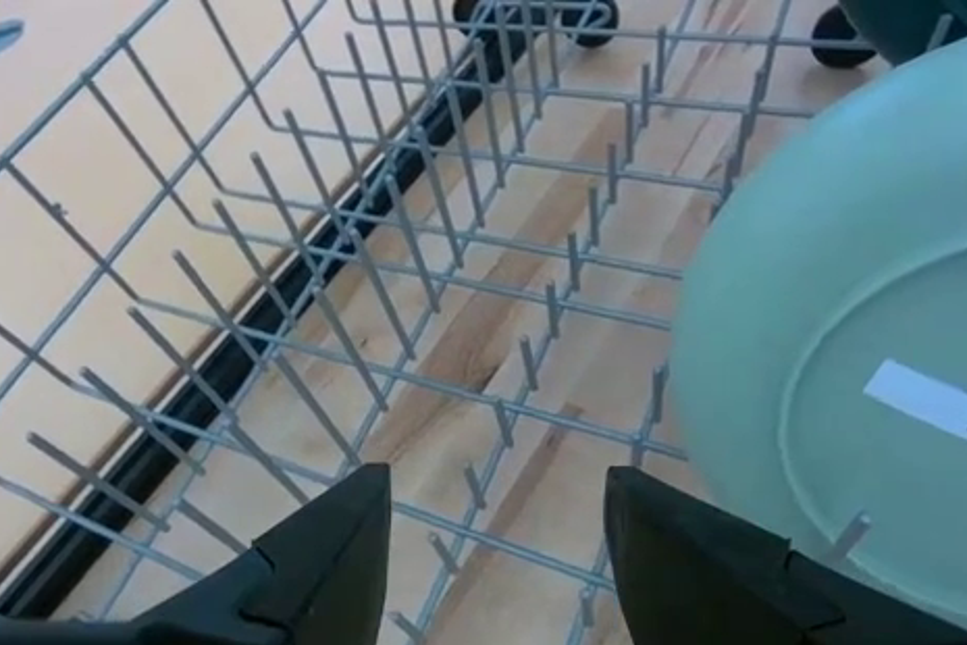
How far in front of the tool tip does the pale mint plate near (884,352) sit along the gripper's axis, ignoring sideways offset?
It's 2.9 in.
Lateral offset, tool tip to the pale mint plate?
Best guess: 4.3 in right.
